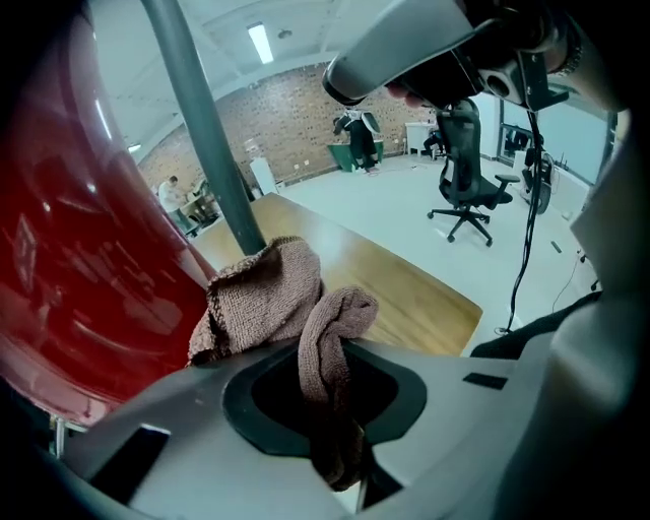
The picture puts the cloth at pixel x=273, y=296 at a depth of 10 centimetres.
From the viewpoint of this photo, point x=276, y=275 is 10 centimetres away.
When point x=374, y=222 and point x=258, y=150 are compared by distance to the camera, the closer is point x=374, y=222.
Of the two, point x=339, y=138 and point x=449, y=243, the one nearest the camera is point x=449, y=243.
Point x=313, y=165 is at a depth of 324 centimetres.
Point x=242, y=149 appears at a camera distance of 277 centimetres.
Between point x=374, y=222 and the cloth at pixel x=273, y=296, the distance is 166 centimetres.
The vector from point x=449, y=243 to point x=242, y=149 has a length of 393 centimetres.
